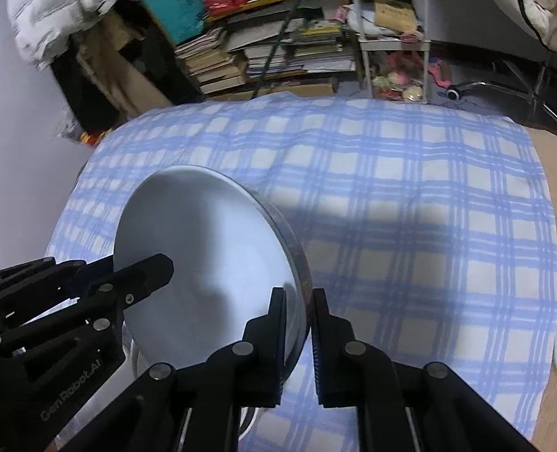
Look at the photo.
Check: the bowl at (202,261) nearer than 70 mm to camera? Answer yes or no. No
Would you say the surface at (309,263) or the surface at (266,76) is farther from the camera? surface at (266,76)
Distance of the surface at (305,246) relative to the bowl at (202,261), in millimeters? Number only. 121
